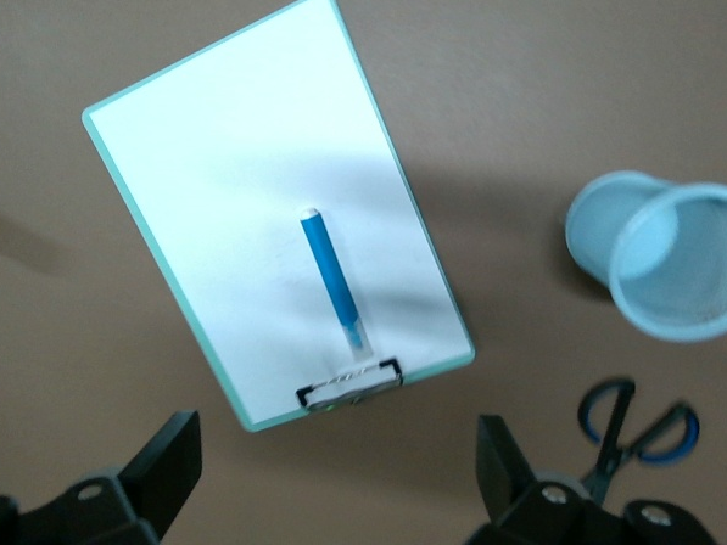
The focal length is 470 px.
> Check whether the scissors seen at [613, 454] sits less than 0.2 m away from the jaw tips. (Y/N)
N
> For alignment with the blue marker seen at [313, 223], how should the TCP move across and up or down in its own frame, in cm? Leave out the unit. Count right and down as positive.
[-3.4, -6.0]
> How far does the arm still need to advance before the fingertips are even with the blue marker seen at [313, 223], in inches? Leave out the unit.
8.4
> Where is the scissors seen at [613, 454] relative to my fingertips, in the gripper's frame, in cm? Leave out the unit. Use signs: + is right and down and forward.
[21.8, 13.8, 22.1]
